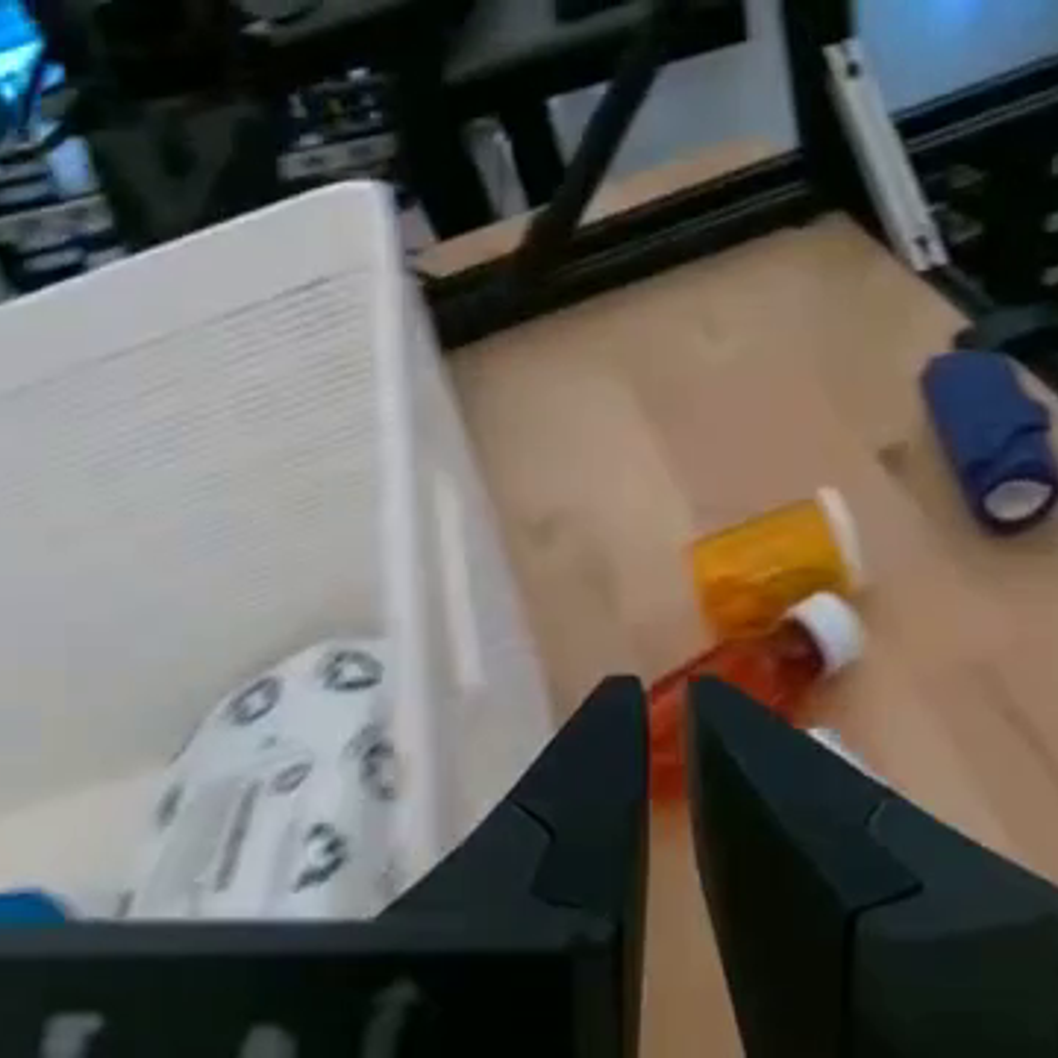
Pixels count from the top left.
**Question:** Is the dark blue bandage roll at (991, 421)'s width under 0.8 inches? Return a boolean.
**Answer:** false

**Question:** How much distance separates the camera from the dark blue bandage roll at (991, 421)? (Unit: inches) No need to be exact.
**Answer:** ~16 inches

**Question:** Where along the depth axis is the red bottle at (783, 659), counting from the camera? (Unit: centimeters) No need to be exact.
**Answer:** ~36 centimeters

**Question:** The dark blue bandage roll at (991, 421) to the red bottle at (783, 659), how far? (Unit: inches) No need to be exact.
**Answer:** ~6 inches

